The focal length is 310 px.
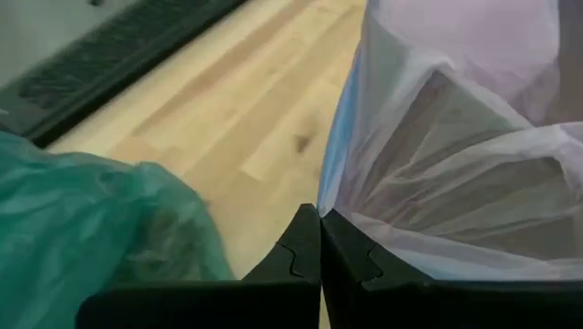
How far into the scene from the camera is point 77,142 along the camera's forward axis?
0.335m

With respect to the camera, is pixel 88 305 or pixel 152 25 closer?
pixel 88 305

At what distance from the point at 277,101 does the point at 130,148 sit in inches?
7.24

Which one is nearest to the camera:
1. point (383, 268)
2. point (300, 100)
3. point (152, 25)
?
point (383, 268)

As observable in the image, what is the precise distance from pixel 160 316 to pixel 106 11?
84.27 inches

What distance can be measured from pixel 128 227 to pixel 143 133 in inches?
6.24

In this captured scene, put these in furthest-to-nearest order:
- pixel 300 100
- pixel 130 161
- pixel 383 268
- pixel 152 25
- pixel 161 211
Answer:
1. pixel 152 25
2. pixel 300 100
3. pixel 130 161
4. pixel 161 211
5. pixel 383 268

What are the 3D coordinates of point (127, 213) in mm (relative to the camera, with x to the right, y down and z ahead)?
(-124, 37, 228)

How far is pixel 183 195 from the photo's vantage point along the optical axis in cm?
26.9

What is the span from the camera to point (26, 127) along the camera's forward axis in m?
0.323

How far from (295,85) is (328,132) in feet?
0.288

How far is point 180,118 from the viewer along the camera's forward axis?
1.206ft

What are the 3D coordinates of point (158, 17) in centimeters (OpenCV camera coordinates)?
(-33.6, -37.1, 76.4)

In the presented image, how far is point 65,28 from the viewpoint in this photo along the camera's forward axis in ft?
5.195

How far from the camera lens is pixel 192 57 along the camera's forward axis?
1.401 feet

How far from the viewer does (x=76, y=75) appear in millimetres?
636

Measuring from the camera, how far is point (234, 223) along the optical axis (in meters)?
0.305

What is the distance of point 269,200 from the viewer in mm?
322

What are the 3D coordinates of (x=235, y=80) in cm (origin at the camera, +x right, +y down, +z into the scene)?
(-7.6, -11.4, 41.2)

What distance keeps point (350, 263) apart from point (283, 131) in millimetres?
316

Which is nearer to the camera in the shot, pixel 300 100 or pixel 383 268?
pixel 383 268
